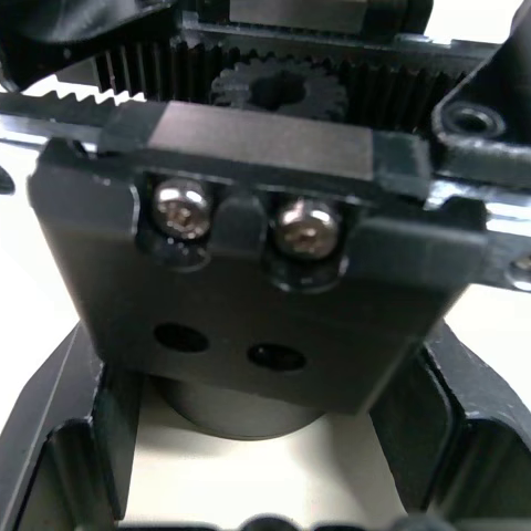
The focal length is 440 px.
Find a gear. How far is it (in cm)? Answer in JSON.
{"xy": [298, 89], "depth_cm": 5.5}
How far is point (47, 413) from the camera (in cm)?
6.0
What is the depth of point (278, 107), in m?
0.056
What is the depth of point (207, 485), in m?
0.080
